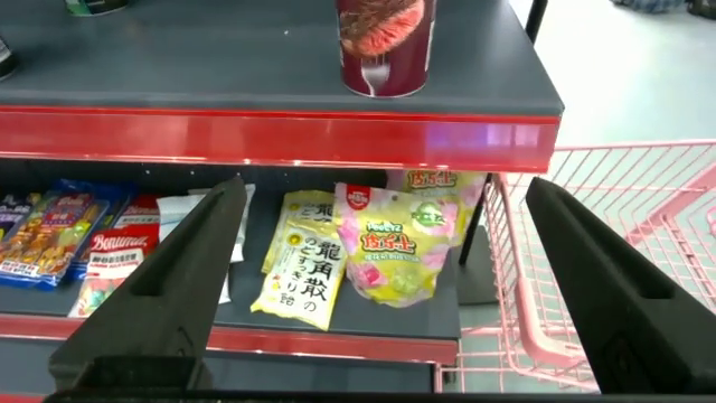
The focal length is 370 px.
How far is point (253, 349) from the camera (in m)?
0.603
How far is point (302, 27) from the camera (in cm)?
35.5
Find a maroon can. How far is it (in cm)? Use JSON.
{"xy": [386, 27], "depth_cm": 22.2}
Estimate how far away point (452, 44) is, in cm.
30.6
